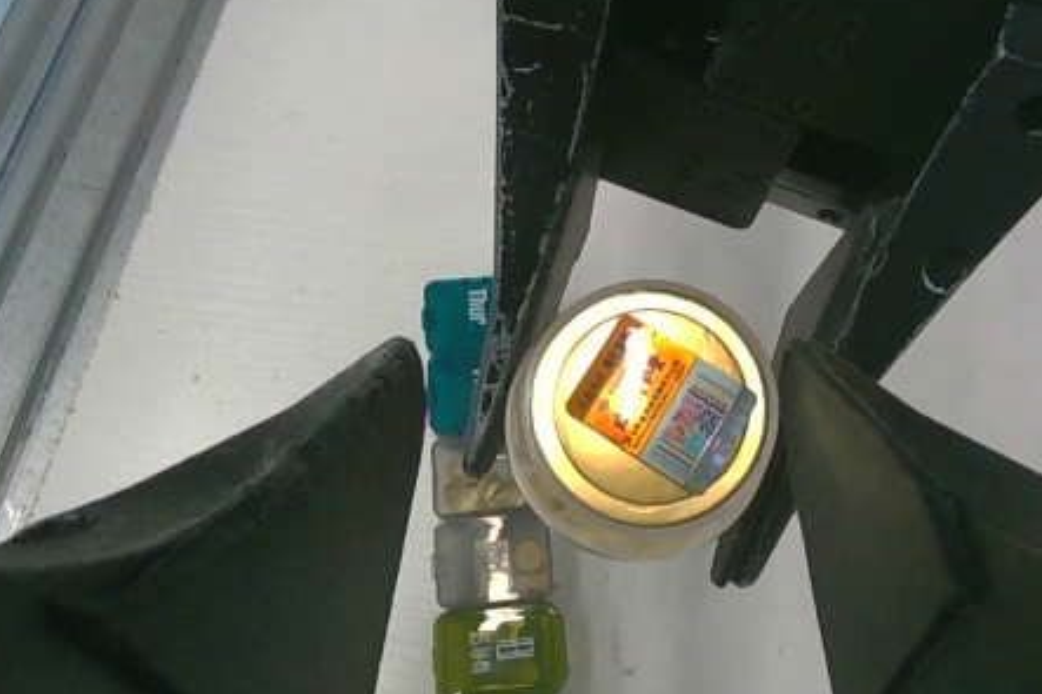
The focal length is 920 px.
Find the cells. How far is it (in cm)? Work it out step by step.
Pixel: (495, 565)
Opposite edges: (434, 564), (551, 554)
Apparent size = sqrt((551 - 434)**2 + (564 - 554)**2) = 117 px
Actual size ~ 3.8 cm
Distance = focal length * actual size / apparent size = 920 * 3.8 / 117 = 29.9 cm
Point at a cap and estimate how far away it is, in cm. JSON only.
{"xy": [645, 401], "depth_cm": 13.9}
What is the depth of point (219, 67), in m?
0.39
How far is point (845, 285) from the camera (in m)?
0.17
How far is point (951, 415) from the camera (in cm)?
35.8
